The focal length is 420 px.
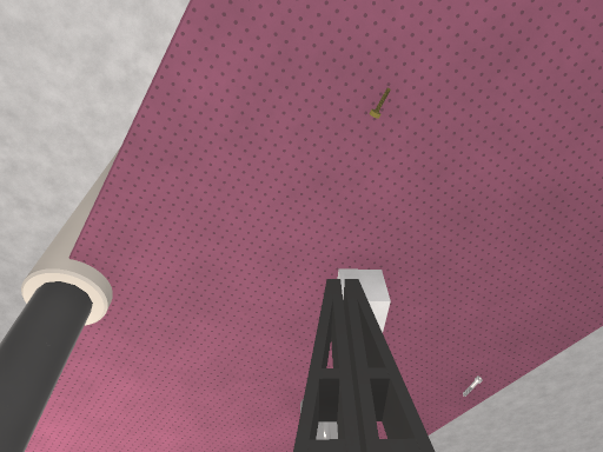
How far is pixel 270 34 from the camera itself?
0.328 meters

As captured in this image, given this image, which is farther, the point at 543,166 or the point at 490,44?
the point at 543,166

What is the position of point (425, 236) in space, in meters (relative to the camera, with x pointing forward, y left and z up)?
(0.451, -0.134, -0.011)

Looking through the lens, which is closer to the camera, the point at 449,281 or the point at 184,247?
the point at 184,247

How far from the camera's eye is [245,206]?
0.421 meters

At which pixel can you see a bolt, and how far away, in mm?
(379, 105), 358 mm

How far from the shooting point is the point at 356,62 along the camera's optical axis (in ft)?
1.125

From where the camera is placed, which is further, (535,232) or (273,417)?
(273,417)

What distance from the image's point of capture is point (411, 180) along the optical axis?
41.0cm

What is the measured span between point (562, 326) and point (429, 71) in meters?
0.404

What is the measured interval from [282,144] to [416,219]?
16.3cm

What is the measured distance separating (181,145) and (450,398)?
0.541 meters

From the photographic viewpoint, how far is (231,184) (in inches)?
15.96

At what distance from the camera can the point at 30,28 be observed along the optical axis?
3.405 feet

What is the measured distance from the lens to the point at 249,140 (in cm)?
38.0

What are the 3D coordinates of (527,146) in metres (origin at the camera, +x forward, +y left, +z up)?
(0.393, -0.212, 0.075)

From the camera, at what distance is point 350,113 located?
0.368m

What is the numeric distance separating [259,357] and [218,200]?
0.825 feet
